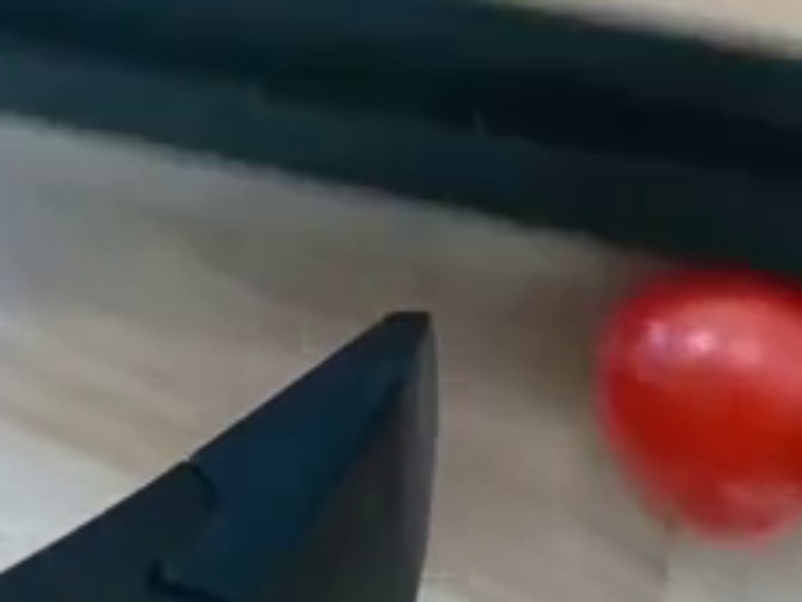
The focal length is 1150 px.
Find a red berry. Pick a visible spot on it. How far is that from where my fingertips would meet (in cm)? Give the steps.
Where the fingertips would meet: pixel (686, 368), depth ≈ 10.9 cm
Red berry: pixel (737, 400), depth ≈ 10.3 cm
Ahead = object depth − fingertip depth = 10.3 − 10.9 = -0.6 cm
Right of the fingertips ≈ 0.4 cm
Down from the fingertips ≈ 0.2 cm
Straight-line distance = √(ahead² + right² + down²) = √((-0.6)² + 0.4² + 0.2²) = 0.7 cm
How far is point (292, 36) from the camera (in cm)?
10.5
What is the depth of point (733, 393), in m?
0.103
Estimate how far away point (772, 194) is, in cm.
10.4
